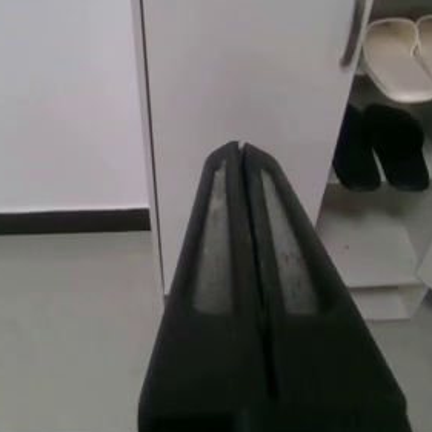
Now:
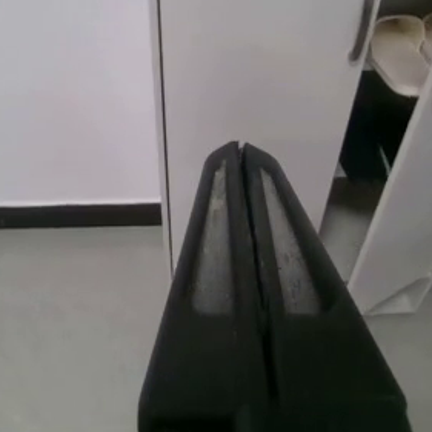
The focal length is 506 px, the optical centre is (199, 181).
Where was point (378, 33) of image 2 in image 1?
[370, 37]
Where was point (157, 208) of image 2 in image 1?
[145, 213]
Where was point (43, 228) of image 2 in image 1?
[33, 234]
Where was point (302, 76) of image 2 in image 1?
[292, 81]
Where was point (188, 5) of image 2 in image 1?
[173, 10]
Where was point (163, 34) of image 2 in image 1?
[148, 40]
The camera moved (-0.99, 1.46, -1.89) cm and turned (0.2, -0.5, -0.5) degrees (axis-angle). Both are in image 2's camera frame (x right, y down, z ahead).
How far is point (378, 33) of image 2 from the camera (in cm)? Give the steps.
Match in image 1: (370, 37)
Lens distortion: small
Corrected for the turn = (370, 37) rotated by (-0.2, 0.5, 0.5) degrees = (376, 40)
Disparity in y = 40 - 33 = 7 px, too small to triangulate
Depth by eye ≈ 72.8 cm
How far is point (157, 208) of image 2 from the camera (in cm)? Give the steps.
Match in image 1: (145, 213)
Lens distortion: small
Corrected for the turn = (145, 213) rotated by (-0.2, 0.5, 0.5) degrees = (149, 214)
Disparity in x = 149 - 157 = -8 px, too small to triangulate
Depth by eye ≈ 121.0 cm
